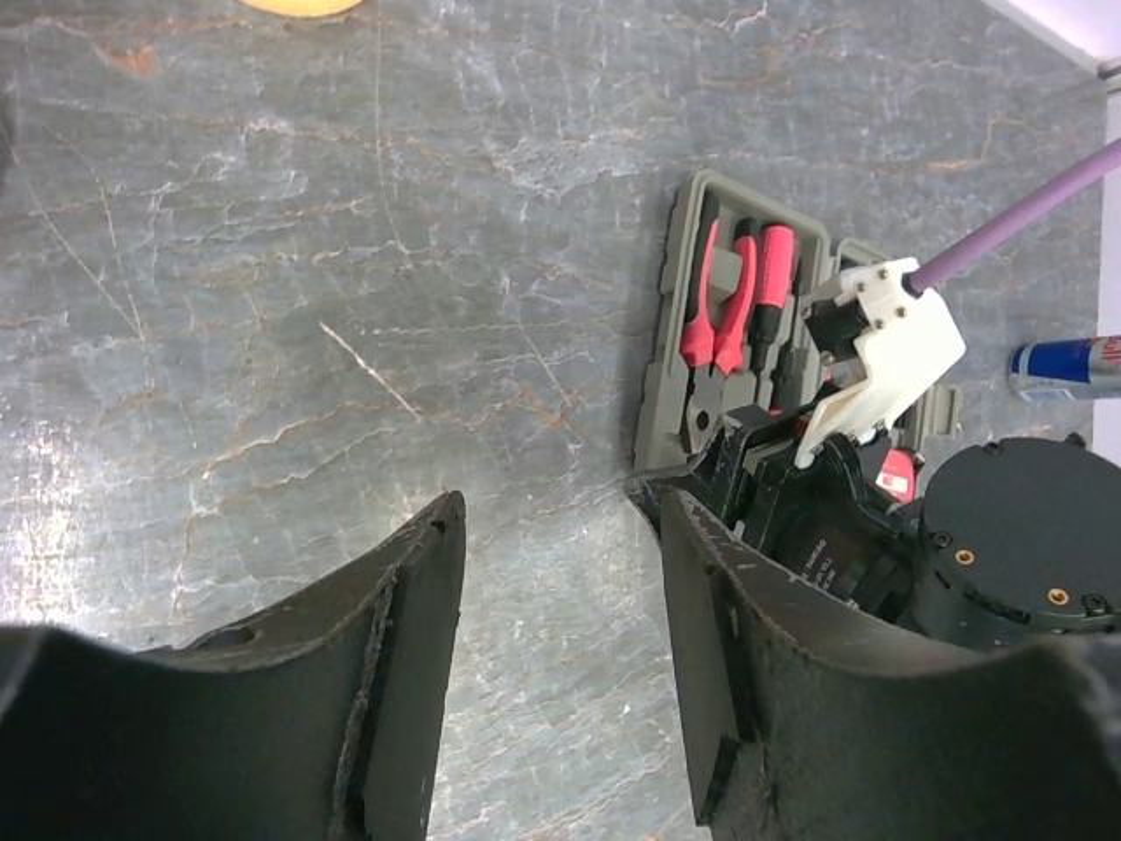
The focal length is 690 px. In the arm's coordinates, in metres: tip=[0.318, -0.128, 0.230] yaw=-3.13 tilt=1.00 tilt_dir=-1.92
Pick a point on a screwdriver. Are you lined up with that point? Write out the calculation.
Screwdriver: pixel (776, 258)
Where the gripper would land if lowered vertically: (352, 479)
Error right in the picture: about 0.262 m
Error up in the picture: about 0.139 m
Picture right, in the arm's axes = (cos(yaw), sin(yaw)) = (cos(-3.13), sin(-3.13)) = (-1.000, -0.012)
Picture up, in the arm's axes = (-sin(yaw), cos(yaw)) = (0.012, -1.000)
Move = error right * picture right + error up * picture up = 0.262 * (-1.000, -0.012) + 0.139 * (0.012, -1.000) = (-0.260, -0.142) m
Goal = tip + move = (0.318, -0.128) + (-0.260, -0.142) = (0.058, -0.270) m
Distance to move = sqrt((-0.260)^2 + (-0.142)^2) = 0.296 m
Lined up (within 0.02 m)? 0.296 >= 0.02, so no
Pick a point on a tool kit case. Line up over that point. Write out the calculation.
Tool kit case: pixel (659, 442)
Where the gripper would land if lowered vertically: (352, 479)
Error right in the picture: about 0.170 m
Error up in the picture: about 0.019 m
Picture right, in the arm's axes = (cos(yaw), sin(yaw)) = (cos(-3.13), sin(-3.13)) = (-1.000, -0.012)
Picture up, in the arm's axes = (-sin(yaw), cos(yaw)) = (0.012, -1.000)
Move = error right * picture right + error up * picture up = 0.170 * (-1.000, -0.012) + 0.019 * (0.012, -1.000) = (-0.170, -0.021) m
Goal = tip + move = (0.318, -0.128) + (-0.170, -0.021) = (0.148, -0.149) m
Distance to move = sqrt((-0.170)^2 + (-0.021)^2) = 0.171 m
Lined up before the move (within 0.02 m)? 0.171 >= 0.02, so no
